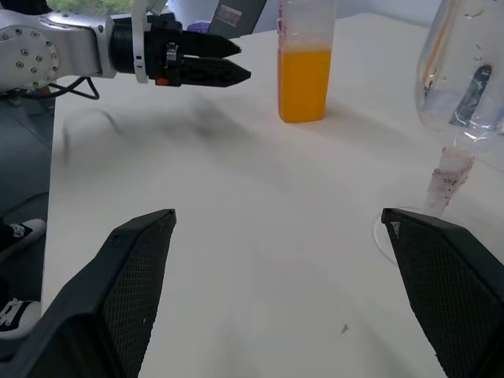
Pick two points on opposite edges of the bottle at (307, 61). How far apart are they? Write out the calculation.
Real span ≈ 5.6 cm
Opposite edges: (278, 61), (330, 61)
Span in the image = 330 − 278 = 52 px
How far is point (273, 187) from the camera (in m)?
0.28
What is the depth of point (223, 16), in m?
1.02
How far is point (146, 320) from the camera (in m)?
0.08
